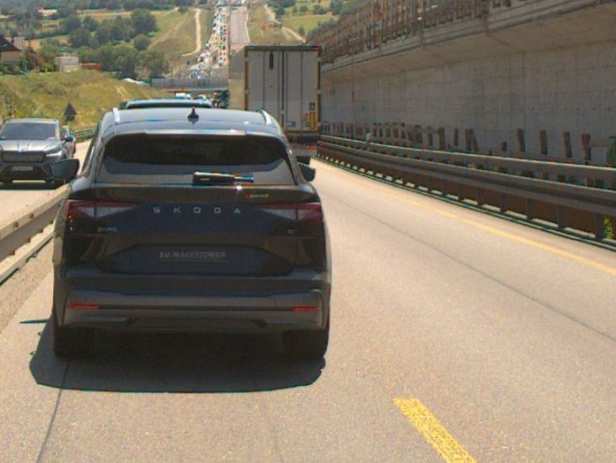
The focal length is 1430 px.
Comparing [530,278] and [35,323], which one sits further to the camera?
[530,278]

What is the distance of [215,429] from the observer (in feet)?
24.2

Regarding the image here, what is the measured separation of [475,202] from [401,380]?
64.6 ft

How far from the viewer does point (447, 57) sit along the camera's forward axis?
49049 mm

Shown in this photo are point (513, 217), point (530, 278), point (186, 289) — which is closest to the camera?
point (186, 289)

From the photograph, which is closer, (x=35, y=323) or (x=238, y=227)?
(x=238, y=227)

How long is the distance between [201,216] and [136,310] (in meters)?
0.64

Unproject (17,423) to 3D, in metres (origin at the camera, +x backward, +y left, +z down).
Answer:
(-7.33, 1.50, 0.94)

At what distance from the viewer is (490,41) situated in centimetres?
4025

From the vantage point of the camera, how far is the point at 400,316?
11.7 meters

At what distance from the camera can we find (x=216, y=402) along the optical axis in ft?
26.7

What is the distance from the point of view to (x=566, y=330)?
1111 centimetres

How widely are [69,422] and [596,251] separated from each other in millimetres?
11469

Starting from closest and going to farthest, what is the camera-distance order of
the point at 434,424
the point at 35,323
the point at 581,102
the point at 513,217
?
the point at 434,424 < the point at 35,323 < the point at 513,217 < the point at 581,102

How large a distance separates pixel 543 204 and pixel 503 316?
1470 centimetres

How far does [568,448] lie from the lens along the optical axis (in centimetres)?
718

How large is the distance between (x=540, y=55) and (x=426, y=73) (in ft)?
55.4

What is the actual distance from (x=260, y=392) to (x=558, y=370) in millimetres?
2051

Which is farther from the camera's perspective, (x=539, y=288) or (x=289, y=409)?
(x=539, y=288)

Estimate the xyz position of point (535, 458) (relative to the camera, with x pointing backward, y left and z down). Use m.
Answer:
(-6.95, -1.06, 1.01)

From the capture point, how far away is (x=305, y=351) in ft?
30.0

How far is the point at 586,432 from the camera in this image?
296 inches

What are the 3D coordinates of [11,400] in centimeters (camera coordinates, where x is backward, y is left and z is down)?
(-792, 165, 90)
